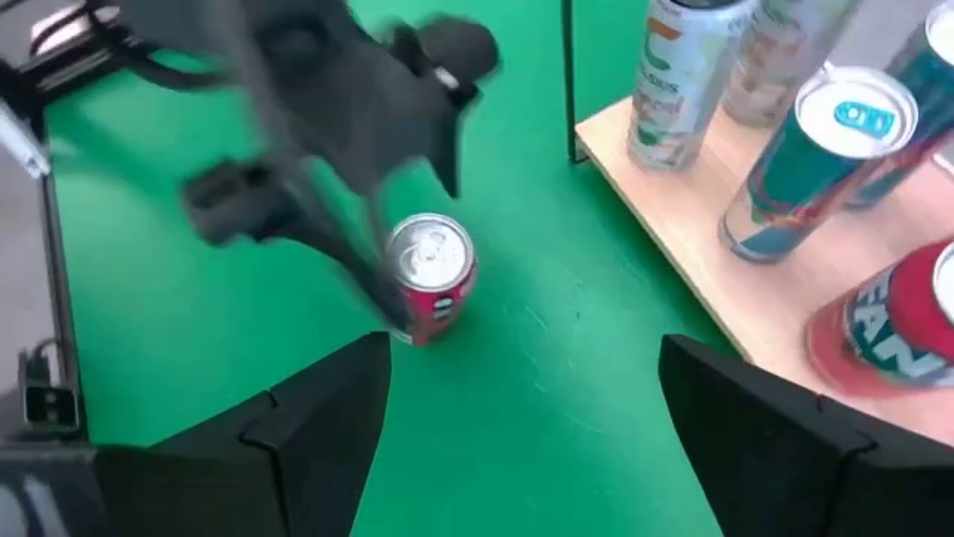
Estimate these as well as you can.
* **TCP correction for the blue-silver can at <921, 64> (mm):** right by 215; up by 68
* **end effector to the red cola can at <433, 258> axial (mm):** 202
* **fingertip approach distance the blue-silver can at <921, 64> (mm):** 173
* **the red cola can at <433, 258> horizontal offset from tool tip (mm):** left by 42
